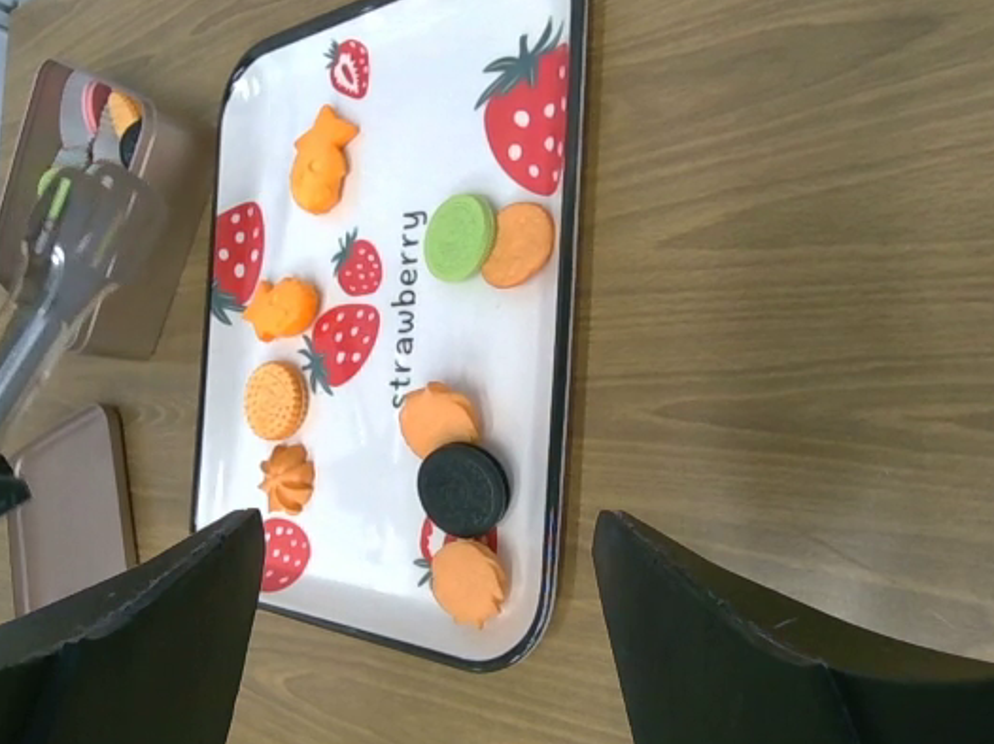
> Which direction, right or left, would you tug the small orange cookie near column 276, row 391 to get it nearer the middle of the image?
right
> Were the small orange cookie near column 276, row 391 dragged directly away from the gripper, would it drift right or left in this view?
left
